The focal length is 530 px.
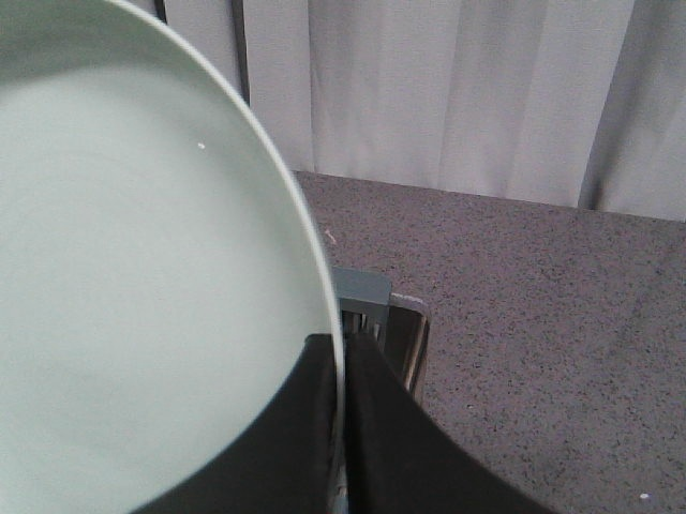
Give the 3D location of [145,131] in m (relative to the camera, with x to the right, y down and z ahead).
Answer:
(-0.054, -0.030, 0.146)

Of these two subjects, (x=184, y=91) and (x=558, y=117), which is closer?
(x=184, y=91)

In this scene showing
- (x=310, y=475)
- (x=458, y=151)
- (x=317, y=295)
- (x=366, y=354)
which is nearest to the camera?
(x=310, y=475)

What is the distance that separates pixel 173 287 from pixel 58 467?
0.071m

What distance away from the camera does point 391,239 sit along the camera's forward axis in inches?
20.90

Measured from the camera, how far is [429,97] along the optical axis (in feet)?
1.758

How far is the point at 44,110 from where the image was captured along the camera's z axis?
15.4 centimetres

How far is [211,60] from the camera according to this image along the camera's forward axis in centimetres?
56.8

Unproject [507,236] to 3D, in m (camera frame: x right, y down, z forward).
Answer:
(0.166, -0.003, 0.538)

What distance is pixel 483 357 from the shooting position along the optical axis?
16.49 inches

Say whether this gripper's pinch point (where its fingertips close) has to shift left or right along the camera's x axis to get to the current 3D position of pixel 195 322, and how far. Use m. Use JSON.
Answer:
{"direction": "left", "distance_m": 0.041}

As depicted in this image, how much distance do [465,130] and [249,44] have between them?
9.36 inches

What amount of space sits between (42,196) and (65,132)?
21 millimetres

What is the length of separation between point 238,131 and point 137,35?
0.120 ft

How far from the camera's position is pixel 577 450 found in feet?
1.178

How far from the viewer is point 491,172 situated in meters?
0.580

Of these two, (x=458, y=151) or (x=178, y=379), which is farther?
(x=458, y=151)

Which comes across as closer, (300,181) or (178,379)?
(178,379)

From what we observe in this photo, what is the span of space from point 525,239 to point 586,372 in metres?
0.161

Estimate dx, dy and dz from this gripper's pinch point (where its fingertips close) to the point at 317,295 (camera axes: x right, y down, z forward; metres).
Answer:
(-0.006, -0.016, 0.008)

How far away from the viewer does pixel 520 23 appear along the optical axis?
48.6 centimetres

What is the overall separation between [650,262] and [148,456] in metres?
0.500

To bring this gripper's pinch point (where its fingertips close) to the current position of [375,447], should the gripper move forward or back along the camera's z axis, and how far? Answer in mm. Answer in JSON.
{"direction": "back", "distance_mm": 47}

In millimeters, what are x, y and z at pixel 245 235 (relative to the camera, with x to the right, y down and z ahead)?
(-26, -1, 139)

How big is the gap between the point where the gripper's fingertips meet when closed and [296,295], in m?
0.025

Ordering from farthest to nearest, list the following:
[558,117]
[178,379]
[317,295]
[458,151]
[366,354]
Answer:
[458,151] → [558,117] → [178,379] → [317,295] → [366,354]

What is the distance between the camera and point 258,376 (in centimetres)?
14.2
